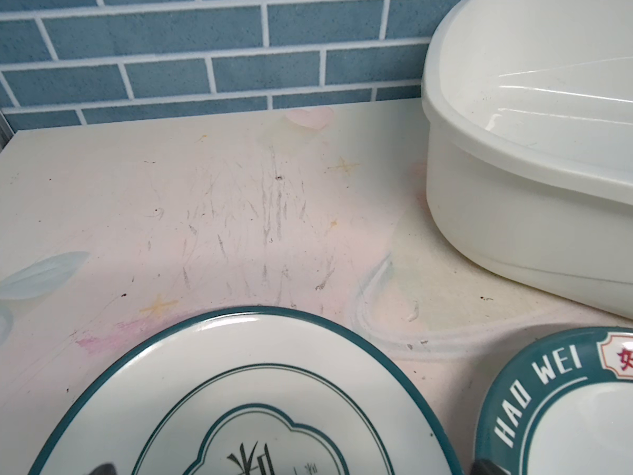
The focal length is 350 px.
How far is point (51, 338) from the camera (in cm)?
21.6
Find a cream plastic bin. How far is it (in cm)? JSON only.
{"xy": [619, 109], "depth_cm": 34.8}
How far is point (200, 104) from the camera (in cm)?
40.7
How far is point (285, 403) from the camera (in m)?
0.179
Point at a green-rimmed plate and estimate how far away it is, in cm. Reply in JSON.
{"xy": [275, 443], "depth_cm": 16.7}
